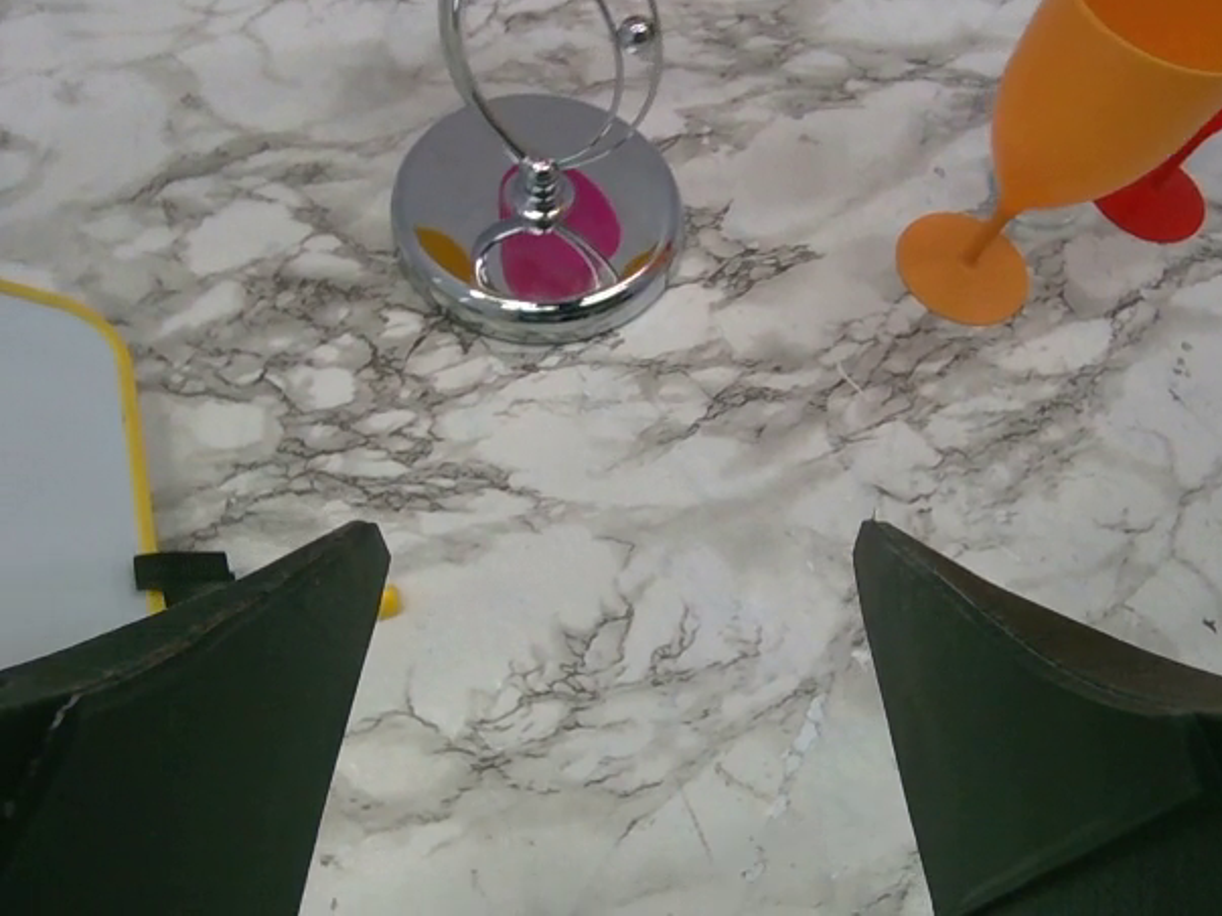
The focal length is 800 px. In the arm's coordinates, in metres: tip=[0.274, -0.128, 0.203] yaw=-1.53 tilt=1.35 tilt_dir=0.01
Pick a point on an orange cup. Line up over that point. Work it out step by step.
Orange cup: at (1091, 106)
Spot straight below the gripper: (575, 703)
Error right in the picture ≈ 0.178 m
Error up in the picture ≈ 0.194 m
Picture right, in the arm's axes = (cos(yaw), sin(yaw)) = (cos(-1.53), sin(-1.53)) = (0.041, -0.999)
Picture up, in the arm's axes = (-sin(yaw), cos(yaw)) = (0.999, 0.041)
Move = error right * picture right + error up * picture up = 0.178 * (0.041, -0.999) + 0.194 * (0.999, 0.041) = (0.201, -0.170) m
Target = tip + move = (0.274, -0.128) + (0.201, -0.170) = (0.475, -0.298) m
Distance to move = sqrt(0.201^2 + (-0.170)^2) = 0.263 m
Lined up to begin with (within 0.02 m)? 0.263 >= 0.02, so no
